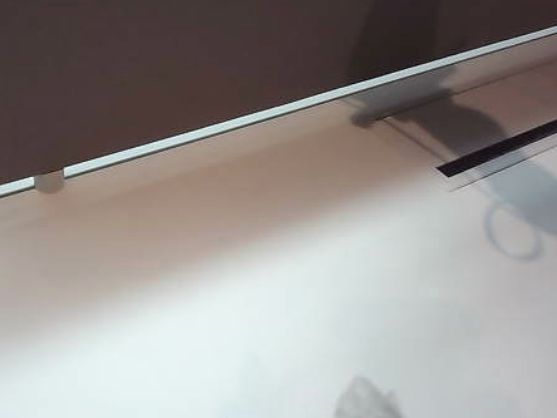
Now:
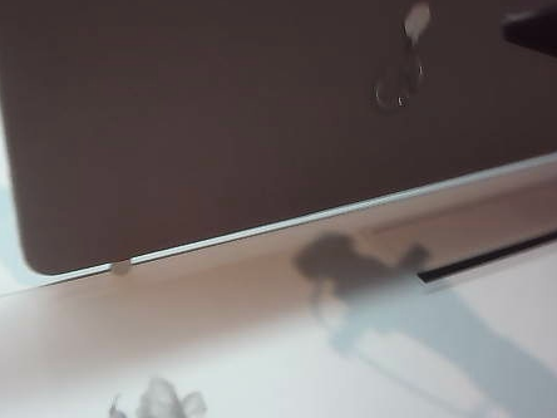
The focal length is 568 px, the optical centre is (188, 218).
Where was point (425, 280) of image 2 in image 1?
[448, 174]
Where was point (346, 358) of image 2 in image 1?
[369, 282]
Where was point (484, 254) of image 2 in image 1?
[517, 136]
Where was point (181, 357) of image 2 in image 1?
[144, 300]
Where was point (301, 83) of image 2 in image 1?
out of view
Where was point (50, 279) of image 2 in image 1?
out of view
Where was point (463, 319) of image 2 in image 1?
[506, 219]
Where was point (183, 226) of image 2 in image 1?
[134, 117]
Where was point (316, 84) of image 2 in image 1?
out of view
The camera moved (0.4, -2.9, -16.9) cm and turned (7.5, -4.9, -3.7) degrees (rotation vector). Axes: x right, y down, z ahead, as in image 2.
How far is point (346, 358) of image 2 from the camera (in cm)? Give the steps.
Same point in image 1: (369, 282)
Lens distortion: small
Without the rotation = (369, 282) rotated by (-7.5, 4.9, 3.7) degrees = (422, 376)
Shift in x = 422 − 346 = 76 px
Pixels from centre = 422 − 188 = 234 px
Depth = (focal length × move right − pixels from centre × move ahead) ÷ shift = (568 × 0.4 − 234 × (-16.9)) ÷ 76 = (227.2 − (-3954.6)) ÷ 76 = 4181.8 ÷ 76 = 55.0 cm
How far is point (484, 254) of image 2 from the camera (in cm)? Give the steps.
Same point in image 1: (517, 136)
Lens distortion: small
Without the rotation = (517, 136) rotated by (-7.5, 4.9, 3.7) degrees = (585, 232)
Shift in x = 585 − 484 = 101 px
Pixels from centre = 585 − 188 = 397 px
Depth = (focal length × move right − pixels from centre × move ahead) ÷ shift = (568 × 0.4 − 397 × (-16.9)) ÷ 101 = (227.2 − (-6709.3)) ÷ 101 = 6936.5 ÷ 101 = 68.7 cm
